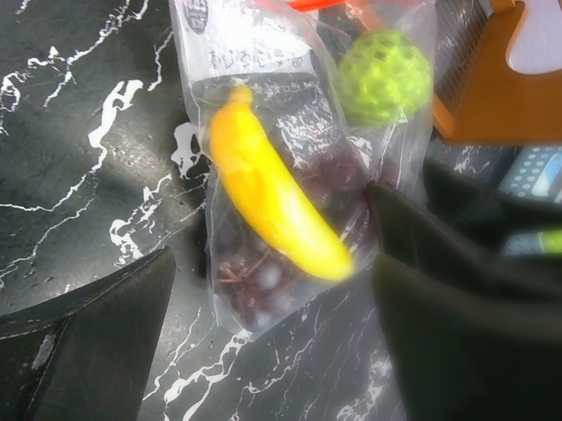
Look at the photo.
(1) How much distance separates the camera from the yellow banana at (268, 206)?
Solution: 0.199 meters.
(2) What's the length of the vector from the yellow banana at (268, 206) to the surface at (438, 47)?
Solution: 0.309 meters.
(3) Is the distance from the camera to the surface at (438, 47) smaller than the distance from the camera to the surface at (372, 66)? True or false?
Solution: False.
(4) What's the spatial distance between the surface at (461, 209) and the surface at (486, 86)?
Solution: 0.199 meters.
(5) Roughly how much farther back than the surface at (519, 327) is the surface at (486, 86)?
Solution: 0.310 meters.
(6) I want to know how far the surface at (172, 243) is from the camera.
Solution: 0.253 meters.
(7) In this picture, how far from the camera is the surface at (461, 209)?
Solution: 0.262 meters.
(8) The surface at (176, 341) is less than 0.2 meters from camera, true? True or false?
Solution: False.
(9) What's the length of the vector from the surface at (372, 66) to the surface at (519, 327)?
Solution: 0.224 meters.
